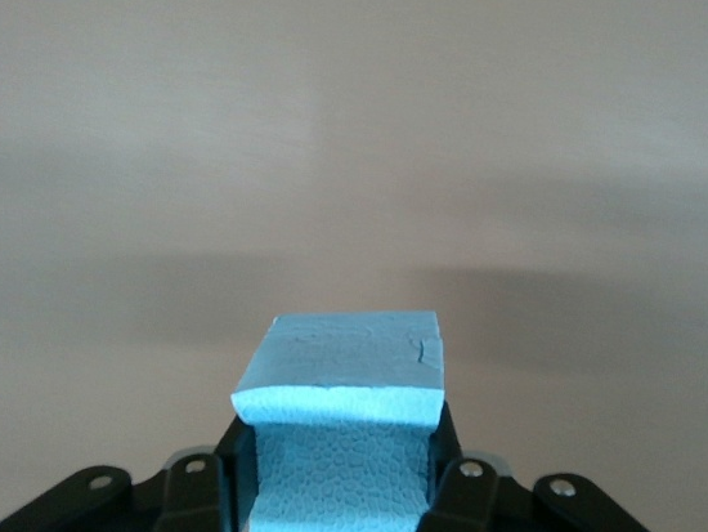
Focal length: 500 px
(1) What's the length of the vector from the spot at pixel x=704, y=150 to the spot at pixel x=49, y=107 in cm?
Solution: 43.1
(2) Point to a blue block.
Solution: x=341, y=366
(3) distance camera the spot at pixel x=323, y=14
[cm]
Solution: 31.1
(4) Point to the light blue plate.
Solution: No light blue plate in view
